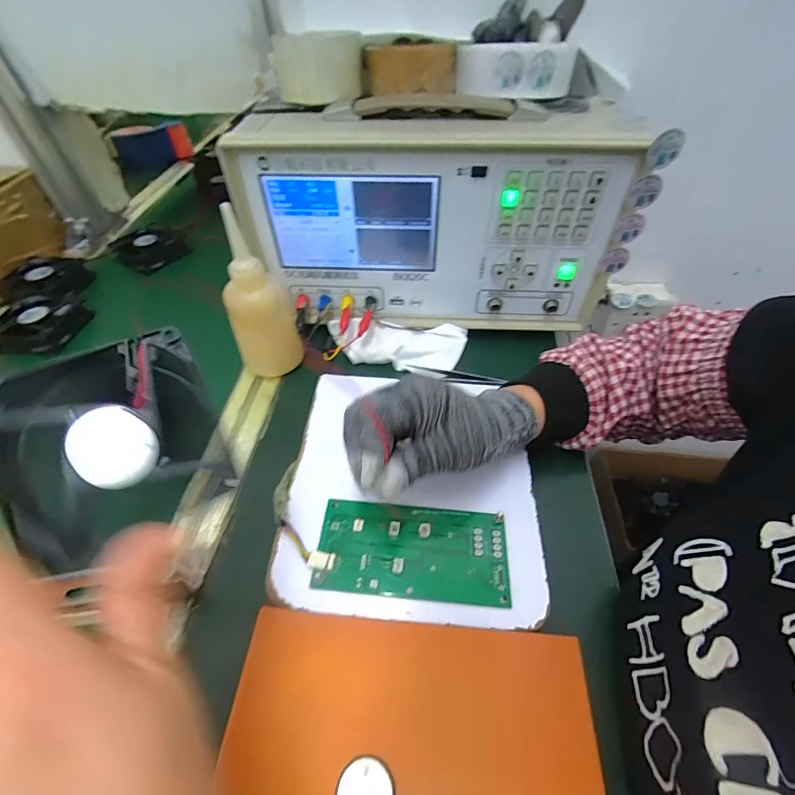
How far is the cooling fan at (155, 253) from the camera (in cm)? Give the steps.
Edge pixels: (120, 263), (180, 233)
Real size ≈ 9.6 cm
Size in the image = √((180 - 120)² + (263 - 233)²) = 67 px
Focal length ≈ 400 px
Depth = focal length · real size / size in the image = 400 · 9.6 / 67 = 57.3 cm
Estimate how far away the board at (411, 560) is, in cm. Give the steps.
Edge pixels: (311, 554), (509, 572)
Real size ≈ 14.2 cm
Size in the image = √((509 - 311)² + (572 - 554)²) = 199 px
Depth = focal length · real size / size in the image = 400 · 14.2 / 199 = 28.5 cm
